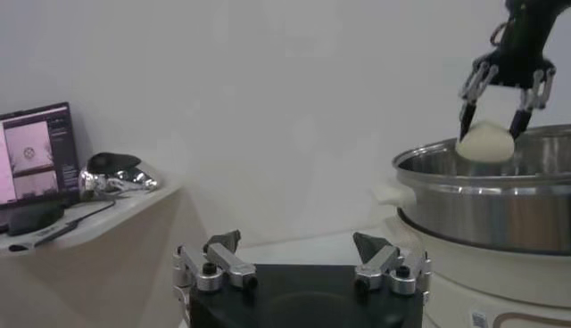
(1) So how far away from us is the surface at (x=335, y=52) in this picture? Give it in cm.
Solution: 70.0 centimetres.
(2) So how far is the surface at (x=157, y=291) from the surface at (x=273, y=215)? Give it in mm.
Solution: 417 millimetres.
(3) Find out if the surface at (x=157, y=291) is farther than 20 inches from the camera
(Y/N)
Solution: Y.
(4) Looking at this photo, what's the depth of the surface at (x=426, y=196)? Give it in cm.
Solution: 32.9 centimetres.
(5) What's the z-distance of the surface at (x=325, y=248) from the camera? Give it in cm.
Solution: 67.8 centimetres.
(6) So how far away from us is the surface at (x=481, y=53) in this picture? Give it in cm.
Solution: 66.5 centimetres.
